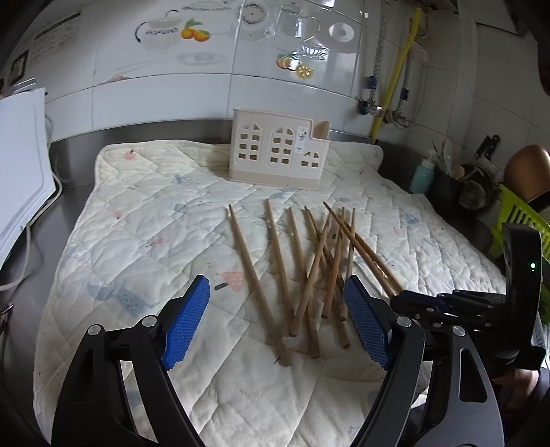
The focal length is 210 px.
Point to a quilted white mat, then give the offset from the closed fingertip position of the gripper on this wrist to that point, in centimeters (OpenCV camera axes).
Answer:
(137, 241), offset (-17.6, -1.1, 9.5)

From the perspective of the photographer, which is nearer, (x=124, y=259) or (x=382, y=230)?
(x=124, y=259)

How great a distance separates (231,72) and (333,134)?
31.0 centimetres

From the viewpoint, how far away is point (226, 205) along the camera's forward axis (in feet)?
1.077

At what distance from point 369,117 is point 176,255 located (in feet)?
2.099

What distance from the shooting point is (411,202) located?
47.2 cm

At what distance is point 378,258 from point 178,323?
0.263 m

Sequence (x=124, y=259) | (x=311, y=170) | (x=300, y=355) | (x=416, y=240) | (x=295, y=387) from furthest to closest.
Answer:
(x=311, y=170) > (x=416, y=240) > (x=124, y=259) > (x=300, y=355) > (x=295, y=387)

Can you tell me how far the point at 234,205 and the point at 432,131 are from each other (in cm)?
71.2

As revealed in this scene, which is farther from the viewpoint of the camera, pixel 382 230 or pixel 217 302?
pixel 382 230

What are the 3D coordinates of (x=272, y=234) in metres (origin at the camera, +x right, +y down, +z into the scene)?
(-0.007, 0.015, 0.279)

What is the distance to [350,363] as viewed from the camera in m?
0.145

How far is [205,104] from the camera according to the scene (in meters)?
0.396

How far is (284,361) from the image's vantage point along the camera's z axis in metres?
0.143

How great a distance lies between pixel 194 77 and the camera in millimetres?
350

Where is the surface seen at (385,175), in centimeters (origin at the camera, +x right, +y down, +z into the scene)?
(38.6, -16.7, 67.6)

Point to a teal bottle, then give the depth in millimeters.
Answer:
(422, 175), 541 millimeters

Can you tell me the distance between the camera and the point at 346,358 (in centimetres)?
15.0

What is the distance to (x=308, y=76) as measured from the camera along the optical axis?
1.416 feet

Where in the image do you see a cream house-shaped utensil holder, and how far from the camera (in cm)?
[276, 152], 38.5 cm

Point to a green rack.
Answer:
(501, 214)
